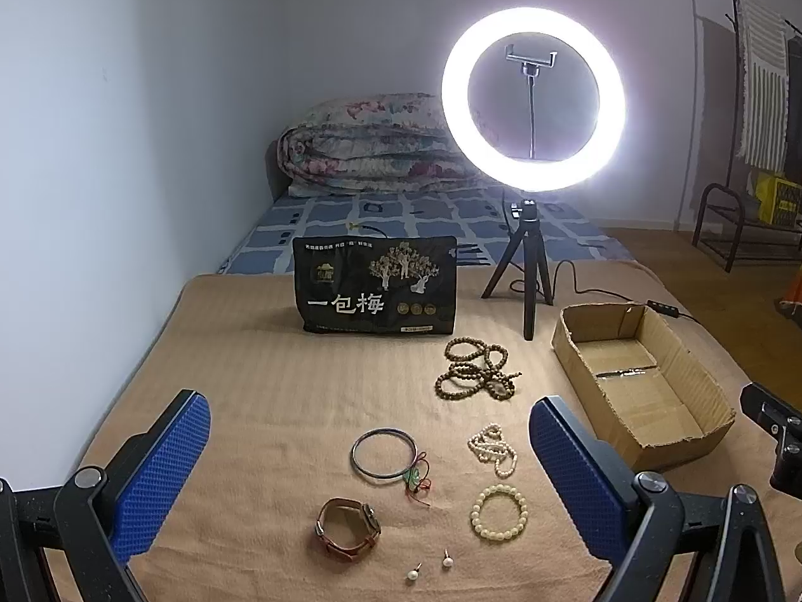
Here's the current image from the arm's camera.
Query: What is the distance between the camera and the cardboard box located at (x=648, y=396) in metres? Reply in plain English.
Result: About 0.406 m.
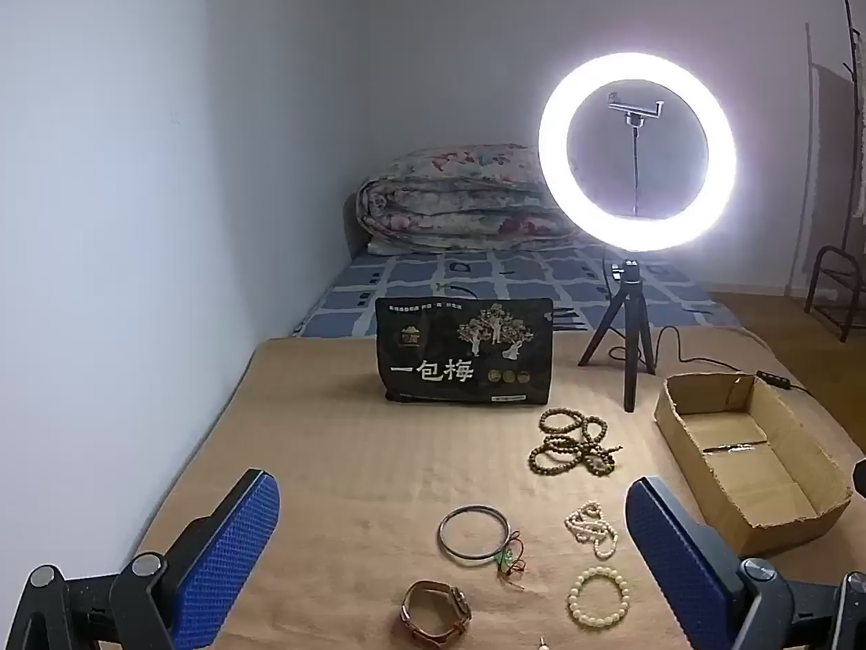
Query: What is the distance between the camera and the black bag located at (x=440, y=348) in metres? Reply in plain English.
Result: About 0.572 m.
